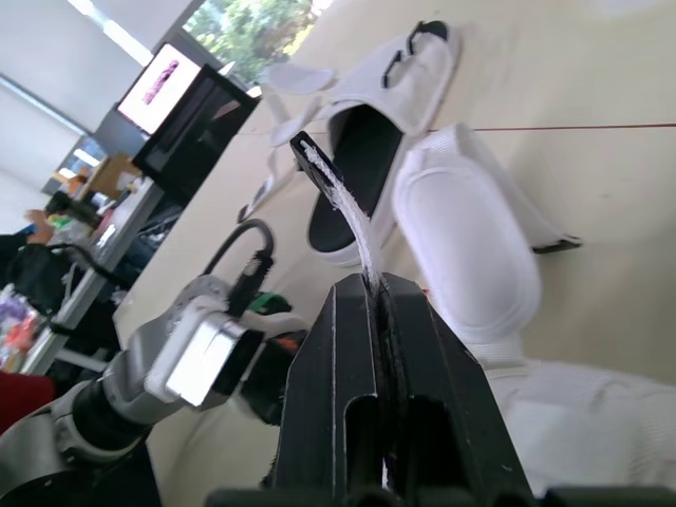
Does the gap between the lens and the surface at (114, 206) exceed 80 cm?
Yes
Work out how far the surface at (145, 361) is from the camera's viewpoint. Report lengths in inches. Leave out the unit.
10.1
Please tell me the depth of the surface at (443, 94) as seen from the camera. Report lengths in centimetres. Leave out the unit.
34.6
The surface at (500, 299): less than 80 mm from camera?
No
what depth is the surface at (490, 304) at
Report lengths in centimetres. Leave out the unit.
15.1
